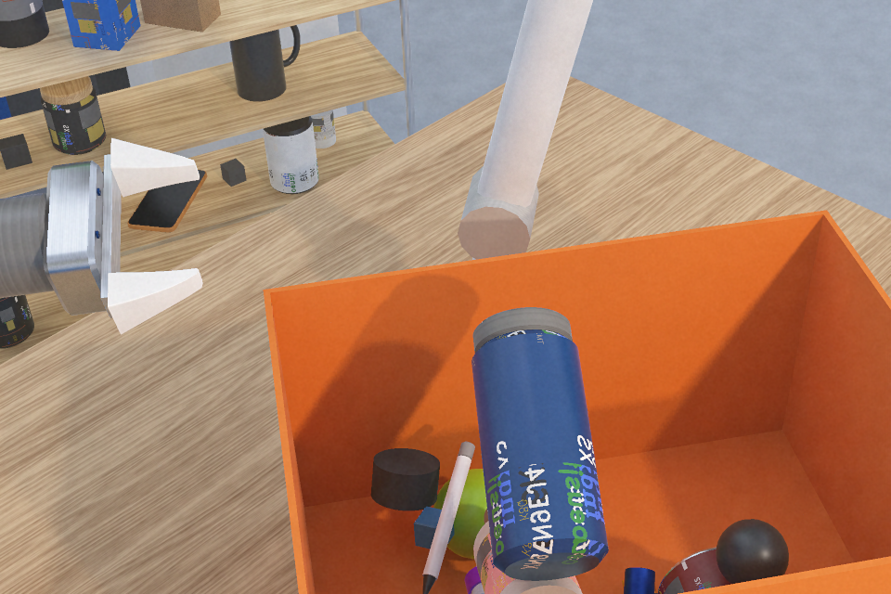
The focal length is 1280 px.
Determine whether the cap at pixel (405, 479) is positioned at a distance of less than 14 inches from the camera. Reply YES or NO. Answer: NO
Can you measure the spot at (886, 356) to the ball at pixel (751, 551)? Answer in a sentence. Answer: A string stretched from the spot at (886, 356) to the ball at pixel (751, 551) would measure 6.3 inches.
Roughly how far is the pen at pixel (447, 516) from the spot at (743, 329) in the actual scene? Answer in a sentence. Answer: The distance from the pen at pixel (447, 516) to the spot at (743, 329) is 10.6 inches.
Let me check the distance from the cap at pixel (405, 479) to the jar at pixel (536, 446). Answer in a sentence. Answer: A string stretched from the cap at pixel (405, 479) to the jar at pixel (536, 446) would measure 8.0 inches.
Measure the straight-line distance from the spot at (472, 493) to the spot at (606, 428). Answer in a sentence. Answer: Measured in 3D, the distance from the spot at (472, 493) to the spot at (606, 428) is 5.6 inches.
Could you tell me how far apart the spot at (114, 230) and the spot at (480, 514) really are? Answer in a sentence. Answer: From the spot at (114, 230) to the spot at (480, 514) it is 12.7 inches.
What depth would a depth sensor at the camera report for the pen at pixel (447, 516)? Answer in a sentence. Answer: In this image, the depth of the pen at pixel (447, 516) is roughly 34.5 inches.
